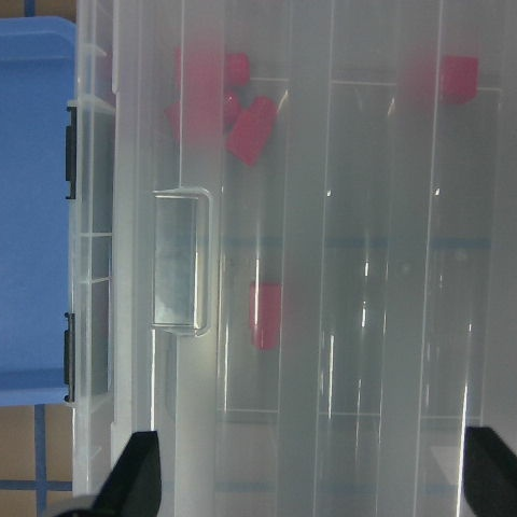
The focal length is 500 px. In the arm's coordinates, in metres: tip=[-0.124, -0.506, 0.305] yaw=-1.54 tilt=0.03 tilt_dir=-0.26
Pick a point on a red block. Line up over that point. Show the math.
Red block: at (247, 140)
Going straight down, the gripper lands at: (281, 296)
Gap right in the picture ≈ -0.023 m
Gap up in the picture ≈ 0.119 m
Picture right, in the arm's axes = (cos(yaw), sin(yaw)) = (cos(-1.54), sin(-1.54)) = (0.031, -1.000)
Picture up, in the arm's axes = (-sin(yaw), cos(yaw)) = (1.000, 0.031)
Move = gap right × picture right + gap up × picture up = -0.023 × (0.031, -1.000) + 0.119 × (1.000, 0.031) = (0.118, 0.027) m
Goal = tip + move = (-0.124, -0.506) + (0.118, 0.027) = (-0.006, -0.479) m
Distance to move = √(0.118² + 0.027²) = 0.121 m
Lined up before moving (within 0.02 m)? 0.121 ≥ 0.02, so no
